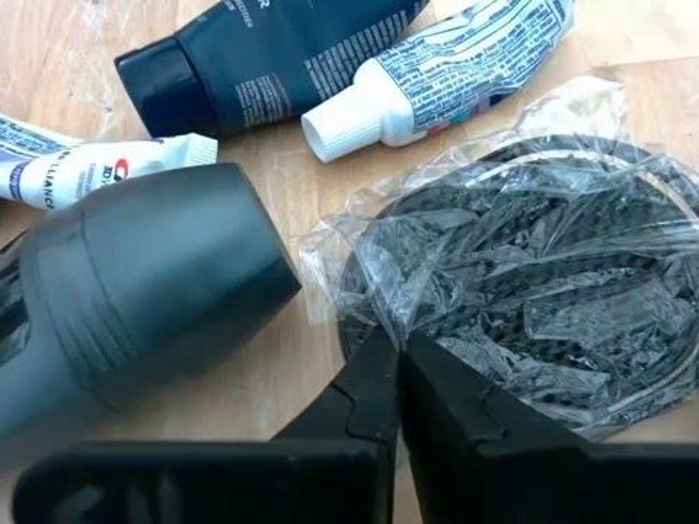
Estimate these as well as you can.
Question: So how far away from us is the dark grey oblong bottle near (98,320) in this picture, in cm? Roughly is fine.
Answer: Around 8 cm.

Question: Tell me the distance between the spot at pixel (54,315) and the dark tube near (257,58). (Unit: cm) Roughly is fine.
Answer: Around 9 cm.

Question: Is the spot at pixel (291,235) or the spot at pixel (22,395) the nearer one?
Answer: the spot at pixel (22,395)

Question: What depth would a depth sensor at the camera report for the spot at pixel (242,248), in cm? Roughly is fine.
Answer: Its depth is about 9 cm.

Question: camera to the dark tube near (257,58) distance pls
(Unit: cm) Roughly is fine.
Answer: Estimated at 13 cm.

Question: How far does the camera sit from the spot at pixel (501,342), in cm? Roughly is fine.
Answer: That's 11 cm.

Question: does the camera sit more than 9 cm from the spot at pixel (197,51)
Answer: yes

